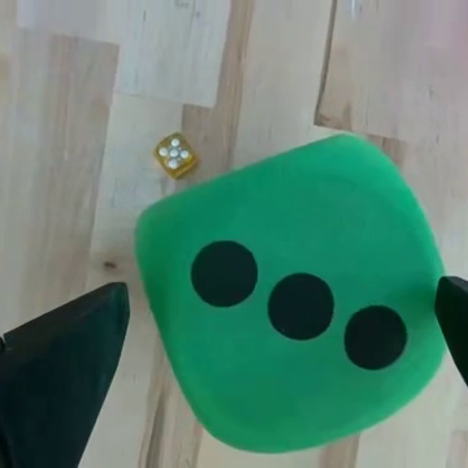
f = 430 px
If the tiny yellow die at 174,155 is towed to the right on screen, is it being pulled toward the green die at 290,265?

yes

After rotating the frame by 180°, which direction from the tiny yellow die at 174,155, right or left, would you look to find the green die at 290,265?

left

Suppose the right arm holds the green die at 290,265 and the left arm holds the tiny yellow die at 174,155, each across its width. Which arm has its fingers closer together, right arm or left arm?

left arm

Which would take less wrapping paper to cover completely, the green die at 290,265 or the tiny yellow die at 174,155?

the tiny yellow die

